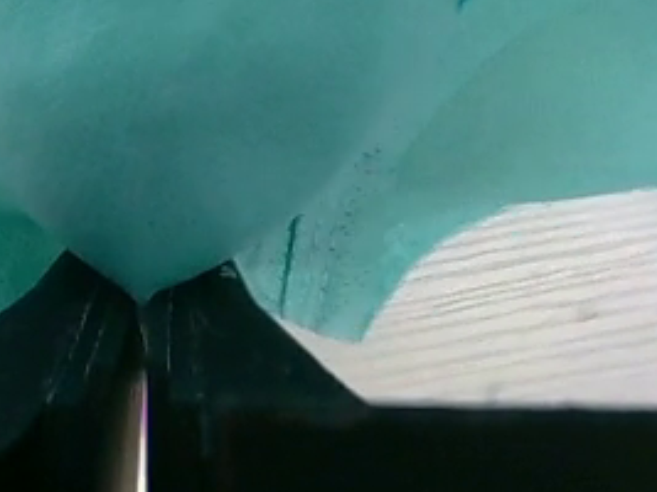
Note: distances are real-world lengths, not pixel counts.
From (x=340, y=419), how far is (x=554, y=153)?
134 millimetres

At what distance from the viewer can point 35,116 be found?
0.426 feet

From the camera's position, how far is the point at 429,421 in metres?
0.04

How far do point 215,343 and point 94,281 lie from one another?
2.5cm

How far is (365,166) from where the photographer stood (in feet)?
0.49

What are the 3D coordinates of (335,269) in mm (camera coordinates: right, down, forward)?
(1, 4, 168)

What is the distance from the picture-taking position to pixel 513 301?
19.9 cm

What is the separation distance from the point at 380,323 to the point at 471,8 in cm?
7.3

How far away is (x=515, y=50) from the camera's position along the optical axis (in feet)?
0.49

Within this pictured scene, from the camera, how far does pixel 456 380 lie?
0.21 metres

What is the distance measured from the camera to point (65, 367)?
0.284ft

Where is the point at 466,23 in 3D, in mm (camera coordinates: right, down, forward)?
(20, -33, 144)

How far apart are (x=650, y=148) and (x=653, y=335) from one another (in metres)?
0.06

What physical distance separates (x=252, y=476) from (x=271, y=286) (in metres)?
0.12

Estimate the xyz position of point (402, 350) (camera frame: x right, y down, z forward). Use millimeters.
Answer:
(14, 21, 202)

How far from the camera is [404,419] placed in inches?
1.39

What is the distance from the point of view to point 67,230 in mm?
122

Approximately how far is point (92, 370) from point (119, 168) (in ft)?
0.14
